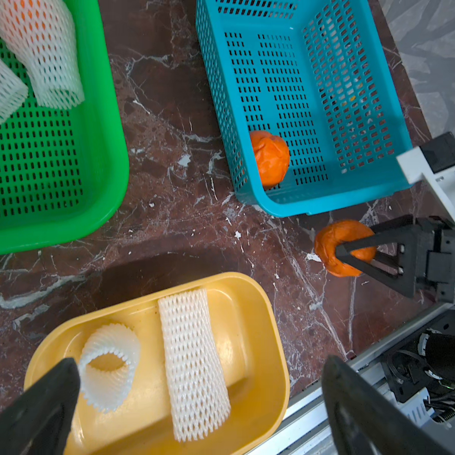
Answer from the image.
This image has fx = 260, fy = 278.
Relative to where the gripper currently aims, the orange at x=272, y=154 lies 91 mm right and 21 mm up.
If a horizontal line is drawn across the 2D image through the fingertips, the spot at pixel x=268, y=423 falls below it.
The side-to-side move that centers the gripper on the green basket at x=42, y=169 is 180 mm left.
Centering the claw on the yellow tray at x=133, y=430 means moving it 72 mm left and 226 mm down.
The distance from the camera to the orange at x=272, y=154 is 315 mm.
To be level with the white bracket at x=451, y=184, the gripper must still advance 175 mm.
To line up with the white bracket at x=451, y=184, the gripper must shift right.
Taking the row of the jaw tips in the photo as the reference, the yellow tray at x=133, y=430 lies below it.
